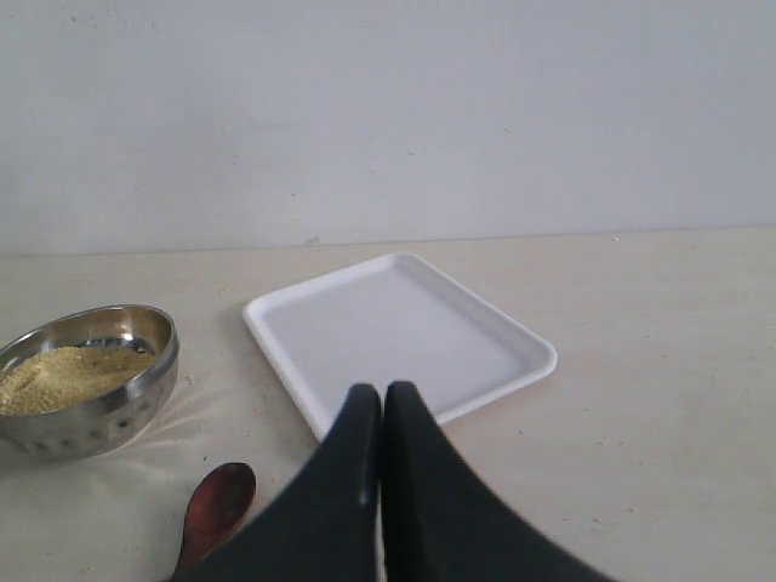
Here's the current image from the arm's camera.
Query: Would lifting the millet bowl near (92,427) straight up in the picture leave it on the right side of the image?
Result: no
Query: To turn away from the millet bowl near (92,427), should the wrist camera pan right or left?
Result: right
